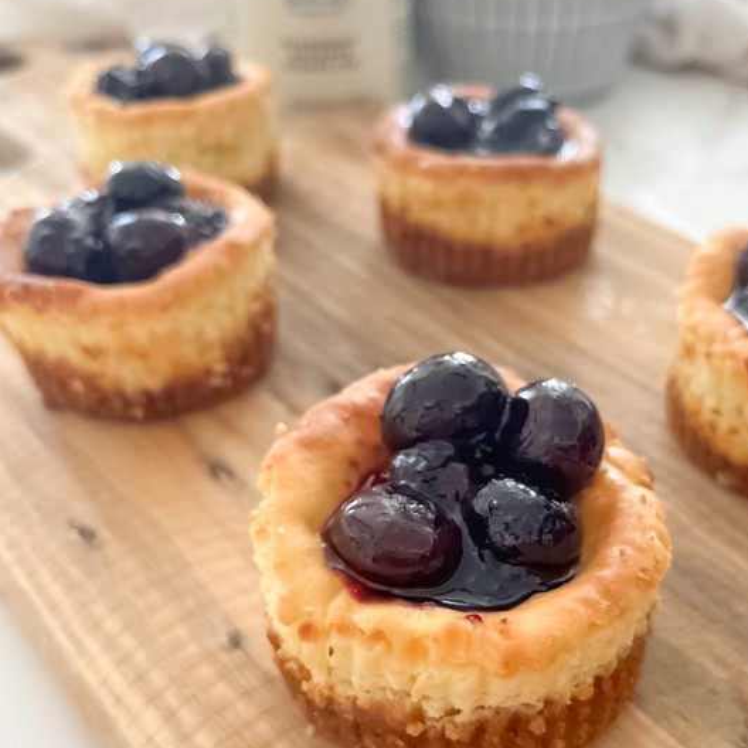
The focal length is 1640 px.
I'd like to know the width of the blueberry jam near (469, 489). 0.045 m
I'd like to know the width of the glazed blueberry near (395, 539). 0.016 m
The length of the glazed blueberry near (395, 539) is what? 0.023 m
